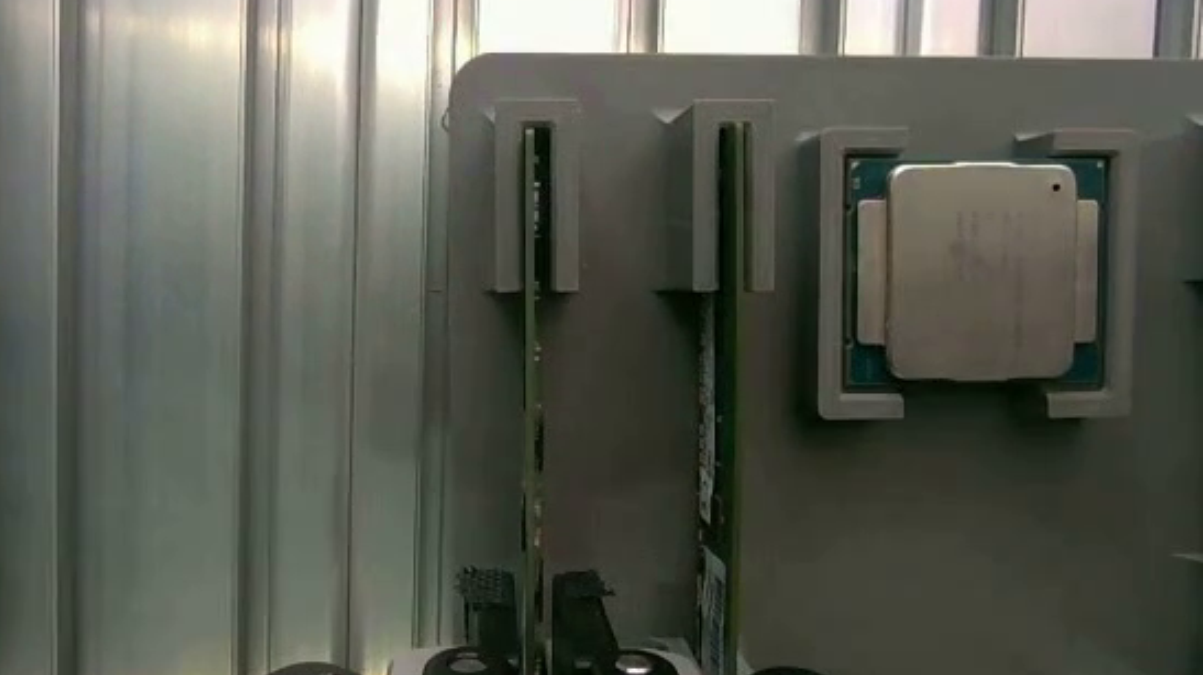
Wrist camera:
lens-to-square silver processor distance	0.17 m.
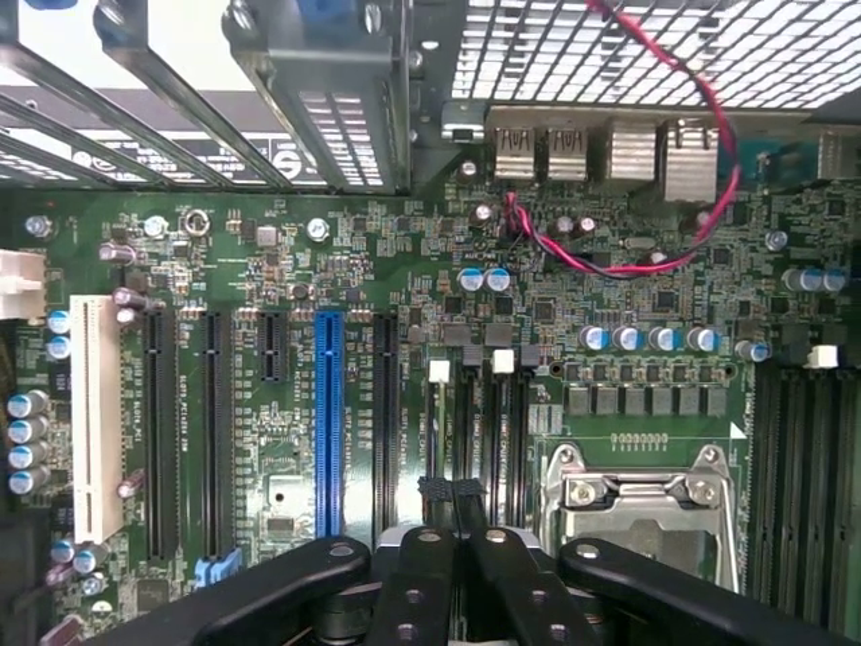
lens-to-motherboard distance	0.20 m.
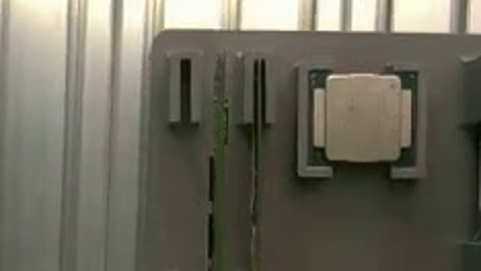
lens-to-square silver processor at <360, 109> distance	0.40 m.
